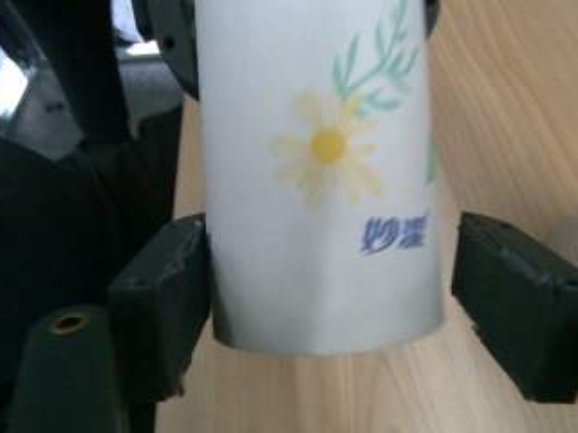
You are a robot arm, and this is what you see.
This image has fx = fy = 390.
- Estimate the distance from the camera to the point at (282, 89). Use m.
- 0.08 m
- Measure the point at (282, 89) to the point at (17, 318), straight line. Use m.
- 0.24 m
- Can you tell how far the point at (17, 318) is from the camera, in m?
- 0.23 m
